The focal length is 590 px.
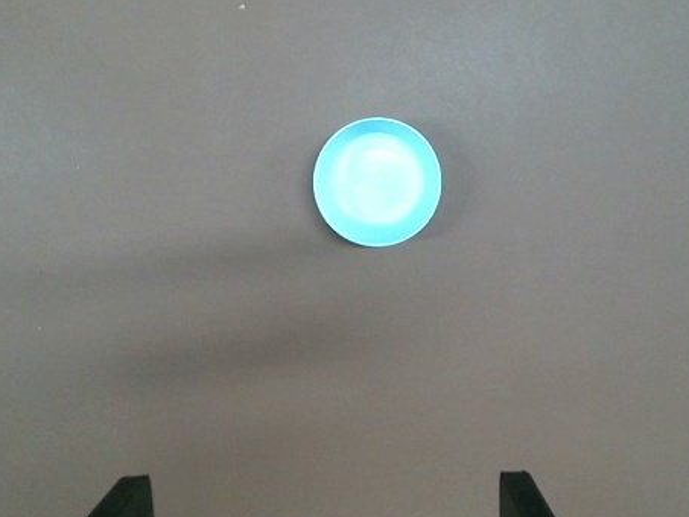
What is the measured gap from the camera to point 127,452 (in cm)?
66.4

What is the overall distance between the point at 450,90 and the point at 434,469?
0.406 metres

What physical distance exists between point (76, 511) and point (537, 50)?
707 mm

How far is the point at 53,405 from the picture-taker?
0.658 m

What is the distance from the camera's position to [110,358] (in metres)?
0.644

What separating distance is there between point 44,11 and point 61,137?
119 mm

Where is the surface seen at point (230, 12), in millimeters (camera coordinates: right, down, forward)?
(-108, -234, 567)

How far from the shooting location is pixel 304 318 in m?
0.625

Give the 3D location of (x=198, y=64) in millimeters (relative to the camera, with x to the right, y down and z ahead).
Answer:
(-141, -188, 578)

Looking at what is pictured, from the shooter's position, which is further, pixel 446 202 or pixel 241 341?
pixel 241 341

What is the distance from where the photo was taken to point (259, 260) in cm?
61.5

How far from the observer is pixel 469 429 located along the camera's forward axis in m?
0.638

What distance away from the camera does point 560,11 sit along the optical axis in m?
0.550

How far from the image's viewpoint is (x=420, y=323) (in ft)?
2.030

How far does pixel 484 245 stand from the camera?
1.967 ft

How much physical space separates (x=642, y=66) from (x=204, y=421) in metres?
0.581

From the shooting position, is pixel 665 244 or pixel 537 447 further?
pixel 537 447

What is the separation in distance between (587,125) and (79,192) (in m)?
0.514

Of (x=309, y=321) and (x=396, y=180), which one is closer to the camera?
(x=396, y=180)

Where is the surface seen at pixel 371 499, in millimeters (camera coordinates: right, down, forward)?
(31, 273, 660)

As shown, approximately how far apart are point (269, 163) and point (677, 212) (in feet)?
1.355
